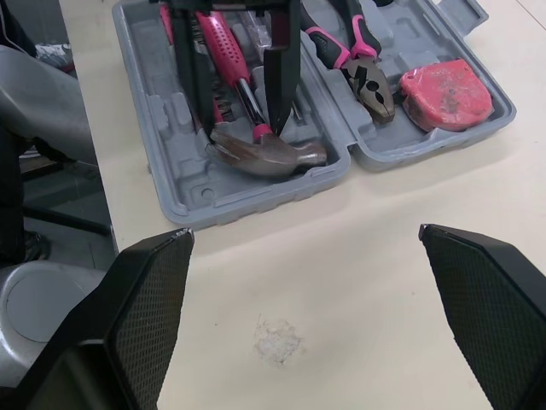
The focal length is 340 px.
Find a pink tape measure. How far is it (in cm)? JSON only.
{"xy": [446, 92], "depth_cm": 23.5}
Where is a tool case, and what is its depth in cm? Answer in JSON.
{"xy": [153, 110], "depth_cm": 22.7}
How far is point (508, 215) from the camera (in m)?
0.223
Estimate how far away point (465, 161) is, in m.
0.240
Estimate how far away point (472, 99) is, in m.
0.232
